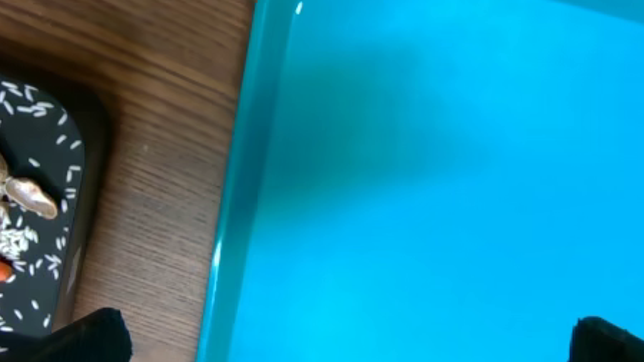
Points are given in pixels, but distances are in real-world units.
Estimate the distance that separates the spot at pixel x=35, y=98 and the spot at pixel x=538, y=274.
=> The spot at pixel x=538, y=274 lies at a distance from the spot at pixel x=35, y=98 of about 27.3 cm.
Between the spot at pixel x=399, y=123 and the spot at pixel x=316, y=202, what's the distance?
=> Measured in 3D, the distance from the spot at pixel x=399, y=123 to the spot at pixel x=316, y=202 is 5.8 cm.
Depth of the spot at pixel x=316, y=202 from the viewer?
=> The spot at pixel x=316, y=202 lies at roughly 24.1 cm from the camera.
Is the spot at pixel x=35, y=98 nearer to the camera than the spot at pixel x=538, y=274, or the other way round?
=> Of the two, the spot at pixel x=538, y=274 and the spot at pixel x=35, y=98, the one nearest the camera is the spot at pixel x=35, y=98.
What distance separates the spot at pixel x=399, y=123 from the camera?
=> The spot at pixel x=399, y=123 lies at roughly 22.6 cm from the camera.
